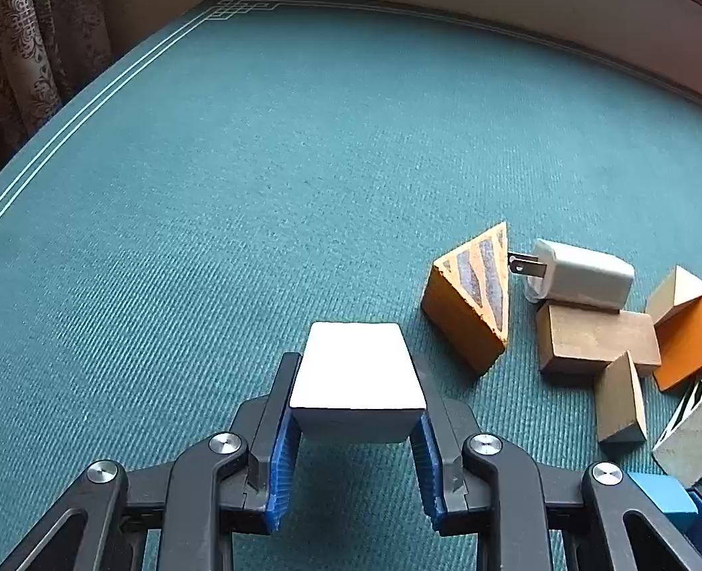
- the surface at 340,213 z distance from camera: 0.204m
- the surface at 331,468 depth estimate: 0.135m
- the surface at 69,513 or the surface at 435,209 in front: the surface at 69,513
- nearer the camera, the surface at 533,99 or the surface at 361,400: the surface at 361,400
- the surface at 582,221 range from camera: 0.208m
